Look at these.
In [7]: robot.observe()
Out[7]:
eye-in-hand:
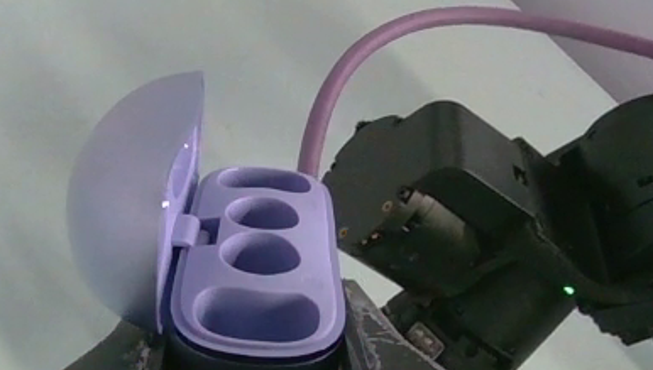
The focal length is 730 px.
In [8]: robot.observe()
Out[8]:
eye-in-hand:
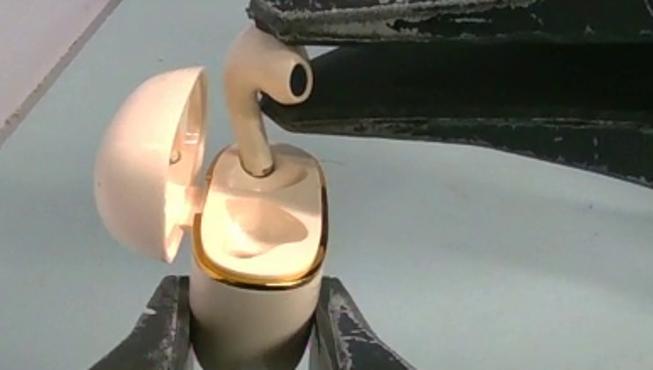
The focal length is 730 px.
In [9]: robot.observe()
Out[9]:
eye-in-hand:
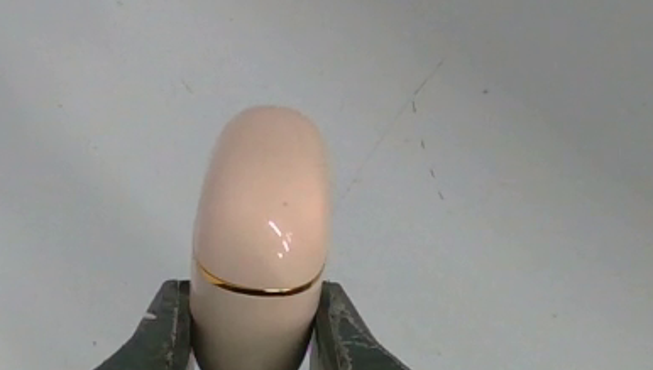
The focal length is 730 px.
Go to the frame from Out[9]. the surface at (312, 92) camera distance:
38.9 centimeters
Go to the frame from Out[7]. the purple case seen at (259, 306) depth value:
10.7 centimeters
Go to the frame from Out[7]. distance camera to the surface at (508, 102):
75.4 centimeters
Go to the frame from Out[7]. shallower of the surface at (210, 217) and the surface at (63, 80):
the surface at (210, 217)
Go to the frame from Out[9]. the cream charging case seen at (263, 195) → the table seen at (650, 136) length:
27.7 centimeters
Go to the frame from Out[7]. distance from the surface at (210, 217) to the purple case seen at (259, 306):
2.0 centimeters
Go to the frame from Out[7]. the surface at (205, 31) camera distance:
62.5 centimeters
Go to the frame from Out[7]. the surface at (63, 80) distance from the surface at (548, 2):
62.8 centimeters
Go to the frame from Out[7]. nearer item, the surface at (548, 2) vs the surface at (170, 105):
the surface at (170, 105)
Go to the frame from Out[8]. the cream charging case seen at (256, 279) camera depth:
11.4 centimeters
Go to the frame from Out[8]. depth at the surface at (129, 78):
73.0 centimeters
